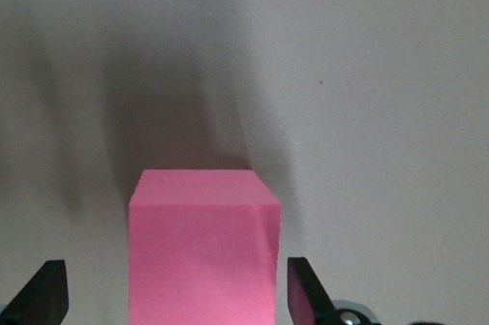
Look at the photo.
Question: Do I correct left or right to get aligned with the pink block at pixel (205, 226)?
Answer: right

